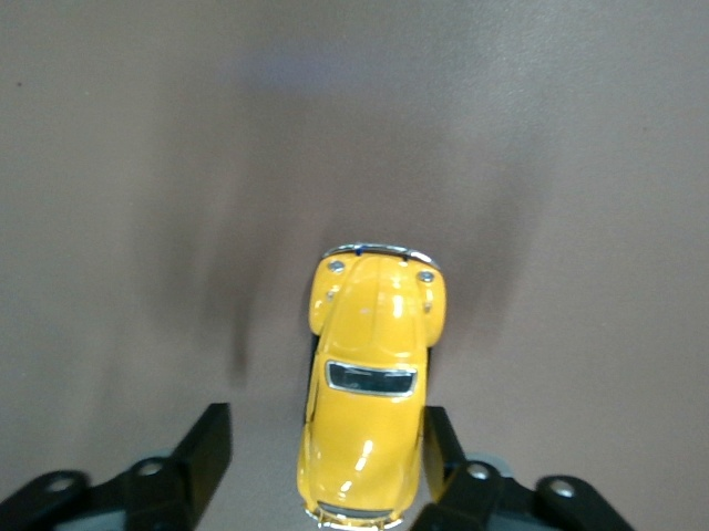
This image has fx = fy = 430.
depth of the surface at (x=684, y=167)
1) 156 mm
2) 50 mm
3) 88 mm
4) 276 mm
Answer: 1) 156 mm
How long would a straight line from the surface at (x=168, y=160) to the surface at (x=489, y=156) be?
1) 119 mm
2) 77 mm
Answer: 1) 119 mm
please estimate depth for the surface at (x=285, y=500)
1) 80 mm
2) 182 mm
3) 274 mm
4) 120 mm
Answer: 2) 182 mm
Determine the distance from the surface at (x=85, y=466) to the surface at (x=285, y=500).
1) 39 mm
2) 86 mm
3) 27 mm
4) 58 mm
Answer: 2) 86 mm
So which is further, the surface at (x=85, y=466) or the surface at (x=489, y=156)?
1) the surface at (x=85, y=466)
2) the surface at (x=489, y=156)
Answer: 1) the surface at (x=85, y=466)
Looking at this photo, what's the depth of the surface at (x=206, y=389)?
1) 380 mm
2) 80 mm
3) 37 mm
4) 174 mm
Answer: 4) 174 mm
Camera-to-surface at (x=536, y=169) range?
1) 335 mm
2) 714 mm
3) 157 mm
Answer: 3) 157 mm
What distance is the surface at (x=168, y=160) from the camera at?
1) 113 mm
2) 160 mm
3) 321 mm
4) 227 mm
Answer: 2) 160 mm
